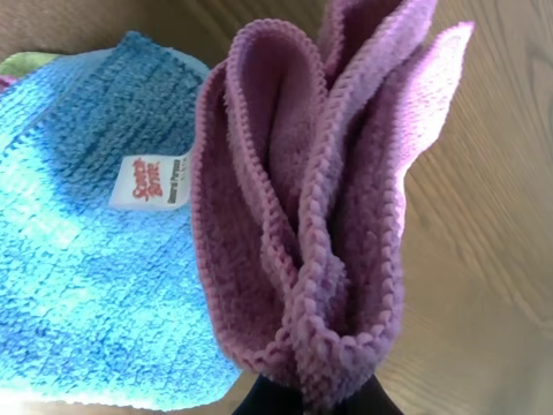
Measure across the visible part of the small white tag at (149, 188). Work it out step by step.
Actual span ≈ 2.2 cm
Edges: (149, 155), (149, 209)
Span in pixels = 209 - 155 = 54 px
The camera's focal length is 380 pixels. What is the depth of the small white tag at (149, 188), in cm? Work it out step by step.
Distance from the camera = focal length · actual span / span in pixels = 380 · 2.2 / 54 = 15.5 cm
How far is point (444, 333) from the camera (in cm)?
44.9
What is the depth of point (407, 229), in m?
0.367
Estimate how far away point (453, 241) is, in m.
0.418
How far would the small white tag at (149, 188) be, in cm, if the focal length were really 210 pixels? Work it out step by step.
Distance from the camera = focal length · actual span / span in pixels = 210 · 2.2 / 54 = 8.6 cm
